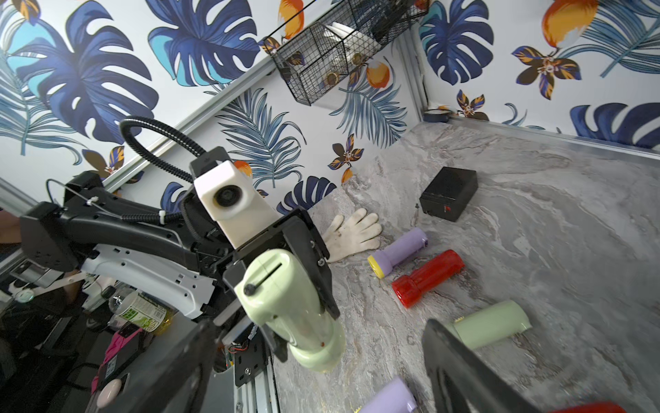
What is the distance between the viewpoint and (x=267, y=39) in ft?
1.913

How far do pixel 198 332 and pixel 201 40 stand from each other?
65.4 centimetres

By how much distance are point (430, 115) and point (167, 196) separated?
829 mm

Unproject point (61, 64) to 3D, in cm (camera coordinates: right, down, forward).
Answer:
(-54.8, -27.2, 48.7)

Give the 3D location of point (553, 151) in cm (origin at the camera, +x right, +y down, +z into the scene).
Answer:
(47.3, -9.6, 46.6)

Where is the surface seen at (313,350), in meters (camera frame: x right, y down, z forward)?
(-0.005, 0.099, 0.165)

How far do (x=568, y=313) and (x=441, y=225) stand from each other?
0.215m

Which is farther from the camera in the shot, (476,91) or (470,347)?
(476,91)

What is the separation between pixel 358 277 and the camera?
49.9 centimetres

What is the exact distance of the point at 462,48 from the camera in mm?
588

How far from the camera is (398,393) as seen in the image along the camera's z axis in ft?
1.017

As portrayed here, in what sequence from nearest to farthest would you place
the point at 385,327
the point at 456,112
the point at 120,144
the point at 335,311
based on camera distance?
the point at 335,311
the point at 385,327
the point at 120,144
the point at 456,112

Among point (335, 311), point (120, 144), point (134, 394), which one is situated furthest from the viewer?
point (120, 144)

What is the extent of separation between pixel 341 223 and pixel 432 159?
29.9 centimetres

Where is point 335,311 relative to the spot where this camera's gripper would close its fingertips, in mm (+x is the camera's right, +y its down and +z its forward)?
(10, 21, 69)

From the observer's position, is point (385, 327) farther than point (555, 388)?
Yes

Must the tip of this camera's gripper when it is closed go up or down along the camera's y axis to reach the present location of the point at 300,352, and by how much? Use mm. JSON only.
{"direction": "down", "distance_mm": 51}

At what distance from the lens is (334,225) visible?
0.641 m

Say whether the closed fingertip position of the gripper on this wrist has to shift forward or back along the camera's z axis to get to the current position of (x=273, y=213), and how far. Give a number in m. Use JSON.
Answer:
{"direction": "forward", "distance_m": 0.125}

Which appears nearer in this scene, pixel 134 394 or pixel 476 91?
pixel 134 394

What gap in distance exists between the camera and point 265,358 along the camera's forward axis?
47.3cm

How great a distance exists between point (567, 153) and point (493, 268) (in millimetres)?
283

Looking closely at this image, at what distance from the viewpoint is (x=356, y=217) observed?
2.043ft

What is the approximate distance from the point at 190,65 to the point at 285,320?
0.635 meters

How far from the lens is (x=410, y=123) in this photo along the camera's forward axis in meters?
0.836

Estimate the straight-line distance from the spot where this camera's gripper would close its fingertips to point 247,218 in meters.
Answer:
0.125

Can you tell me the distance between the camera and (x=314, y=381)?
1.316 feet
